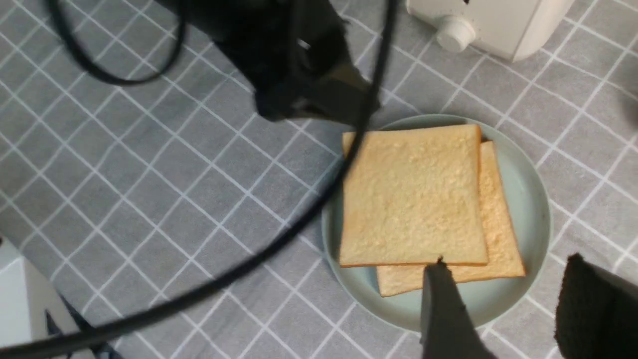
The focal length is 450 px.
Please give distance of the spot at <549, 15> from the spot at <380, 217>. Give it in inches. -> It comes to 7.8in.
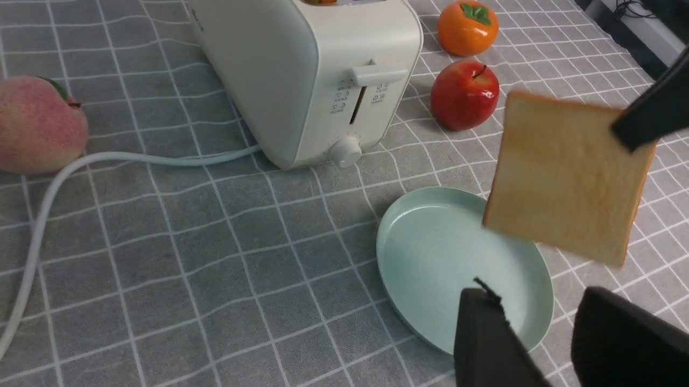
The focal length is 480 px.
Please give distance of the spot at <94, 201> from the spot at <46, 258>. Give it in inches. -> It comes to 2.3in.
